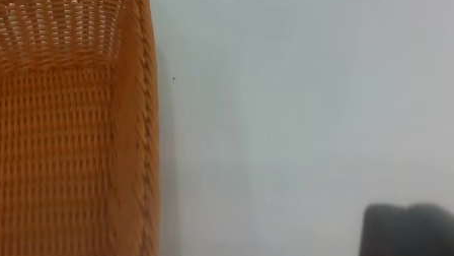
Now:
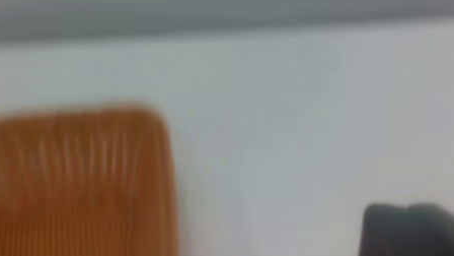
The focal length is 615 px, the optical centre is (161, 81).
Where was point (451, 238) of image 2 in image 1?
on the gripper
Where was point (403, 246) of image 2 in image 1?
on the gripper
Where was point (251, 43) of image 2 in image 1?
out of view
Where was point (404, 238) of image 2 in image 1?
on the gripper
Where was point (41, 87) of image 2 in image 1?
out of view
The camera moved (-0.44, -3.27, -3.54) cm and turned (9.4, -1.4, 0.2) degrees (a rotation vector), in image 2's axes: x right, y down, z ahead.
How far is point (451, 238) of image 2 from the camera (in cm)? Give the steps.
In image 1: it moves with the camera, so can't triangulate
Depth by eye ≈ 10.8 cm
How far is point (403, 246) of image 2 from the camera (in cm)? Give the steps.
In image 1: it moves with the camera, so can't triangulate
Depth by eye ≈ 10.4 cm
